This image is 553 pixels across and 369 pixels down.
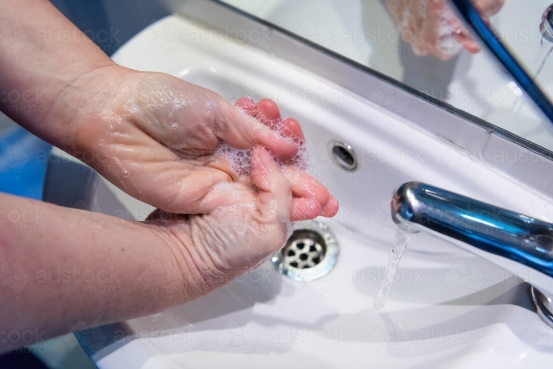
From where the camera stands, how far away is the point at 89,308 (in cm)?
31

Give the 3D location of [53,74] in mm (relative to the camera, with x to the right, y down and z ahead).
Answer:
(-209, -103, 385)

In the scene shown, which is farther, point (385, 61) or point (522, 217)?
point (385, 61)

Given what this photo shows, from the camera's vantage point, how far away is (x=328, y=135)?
1.50 feet

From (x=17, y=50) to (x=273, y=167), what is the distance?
0.26 meters

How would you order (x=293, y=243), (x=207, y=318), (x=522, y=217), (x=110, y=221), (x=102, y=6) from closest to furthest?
(x=522, y=217) → (x=110, y=221) → (x=207, y=318) → (x=293, y=243) → (x=102, y=6)

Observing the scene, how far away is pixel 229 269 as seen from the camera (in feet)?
1.18

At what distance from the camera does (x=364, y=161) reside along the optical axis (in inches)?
17.6

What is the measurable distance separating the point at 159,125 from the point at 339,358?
0.92ft

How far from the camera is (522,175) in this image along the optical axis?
0.39 m

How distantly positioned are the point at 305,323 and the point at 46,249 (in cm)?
27

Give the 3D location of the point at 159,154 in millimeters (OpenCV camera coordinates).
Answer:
(-106, -28, 372)

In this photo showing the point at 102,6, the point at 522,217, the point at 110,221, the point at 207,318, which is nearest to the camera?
the point at 522,217

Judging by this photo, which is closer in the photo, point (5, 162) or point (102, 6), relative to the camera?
point (5, 162)

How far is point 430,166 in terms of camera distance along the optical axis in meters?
0.42

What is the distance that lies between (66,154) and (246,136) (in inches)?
7.8

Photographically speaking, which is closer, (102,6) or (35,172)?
(35,172)

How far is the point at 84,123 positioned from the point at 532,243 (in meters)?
0.36

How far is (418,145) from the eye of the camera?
0.42 m

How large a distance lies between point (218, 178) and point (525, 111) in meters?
0.30

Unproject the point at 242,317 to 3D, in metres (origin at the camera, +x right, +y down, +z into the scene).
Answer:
(-0.04, 0.14, 0.43)

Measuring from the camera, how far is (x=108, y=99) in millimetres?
367

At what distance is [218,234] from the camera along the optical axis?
1.17 feet
